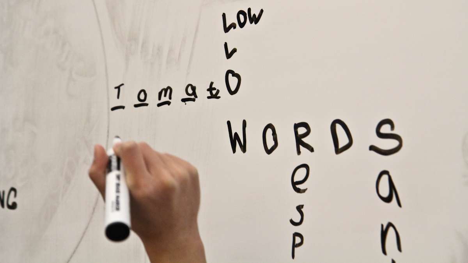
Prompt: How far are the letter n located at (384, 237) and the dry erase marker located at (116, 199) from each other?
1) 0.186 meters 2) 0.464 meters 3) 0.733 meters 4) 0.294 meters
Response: 4)

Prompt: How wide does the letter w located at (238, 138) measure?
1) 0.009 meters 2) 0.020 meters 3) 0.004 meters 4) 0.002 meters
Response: 2)

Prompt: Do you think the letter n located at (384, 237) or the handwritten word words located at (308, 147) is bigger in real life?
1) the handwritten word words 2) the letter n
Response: 1)

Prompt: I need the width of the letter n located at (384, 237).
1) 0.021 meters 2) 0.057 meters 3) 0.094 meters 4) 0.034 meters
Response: 1)

